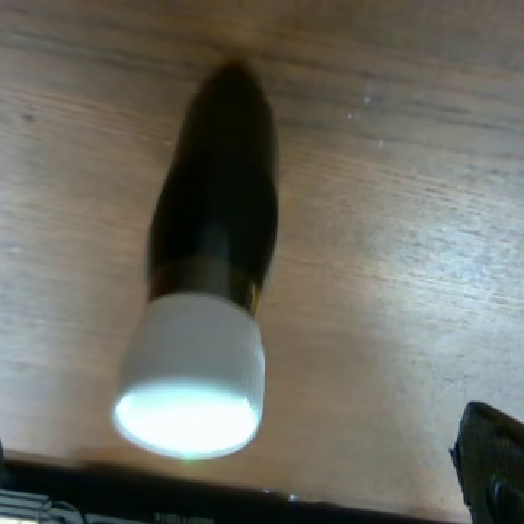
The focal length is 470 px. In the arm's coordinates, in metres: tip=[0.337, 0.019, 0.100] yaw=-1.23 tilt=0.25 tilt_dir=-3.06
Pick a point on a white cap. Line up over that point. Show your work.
White cap: pixel (188, 409)
Going straight down, the gripper lands at: (228, 430)
Error right in the image ~ -0.007 m
Error up in the image ~ 0.009 m
Image right, in the arm's axes = (cos(yaw), sin(yaw)) = (cos(-1.23), sin(-1.23)) = (0.334, -0.942)
Image up, in the arm's axes = (-sin(yaw), cos(yaw)) = (0.942, 0.334)
Move = error right * image right + error up * image up = -0.007 * (0.334, -0.942) + 0.009 * (0.942, 0.334) = (0.006, 0.010) m
New position = tip + move = (0.337, 0.019) + (0.006, 0.010) = (0.343, 0.029) m
Length of the move = sqrt(0.006**2 + 0.010**2) = 0.012 m
Lined up before the move (within 0.02 m)? 0.012 < 0.02, so yes
